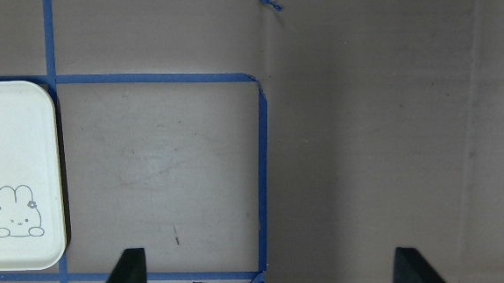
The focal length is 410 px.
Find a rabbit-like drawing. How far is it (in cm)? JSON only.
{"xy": [18, 217], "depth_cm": 48.1}
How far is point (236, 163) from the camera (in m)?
0.48
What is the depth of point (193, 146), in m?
0.47
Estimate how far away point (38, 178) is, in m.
0.47
